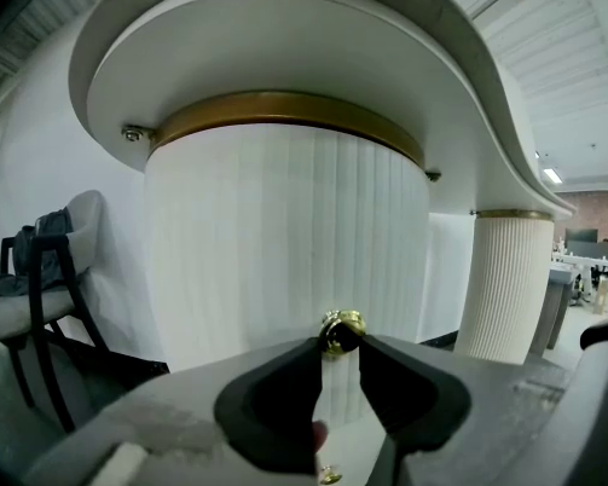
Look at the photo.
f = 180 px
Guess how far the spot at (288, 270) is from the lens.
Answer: 10.6cm from the camera.
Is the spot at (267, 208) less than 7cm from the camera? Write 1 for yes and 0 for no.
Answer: 0
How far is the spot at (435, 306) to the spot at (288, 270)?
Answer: Looks like 97.3cm.
